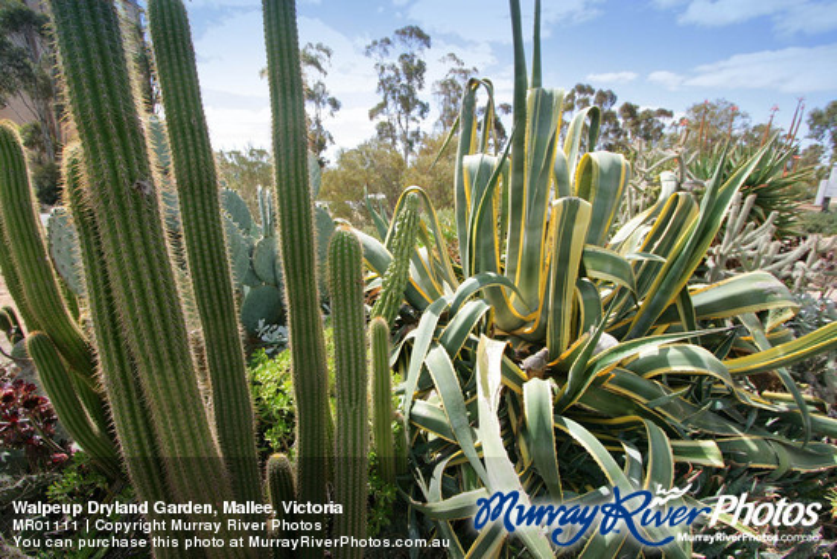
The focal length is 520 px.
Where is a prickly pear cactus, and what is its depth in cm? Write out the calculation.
Position in the image: (265, 255)
Endpoints: (254, 334), (268, 191)
Apparent span = sqrt((268 - 254)^2 + (334 - 191)^2) = 144 px
True span ≈ 85.0 cm
Depth = focal length * true span / apparent span = 520 * 85.0 / 144 = 306.9 cm
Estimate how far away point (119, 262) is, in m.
1.379
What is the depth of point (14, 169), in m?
1.941
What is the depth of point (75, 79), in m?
1.317
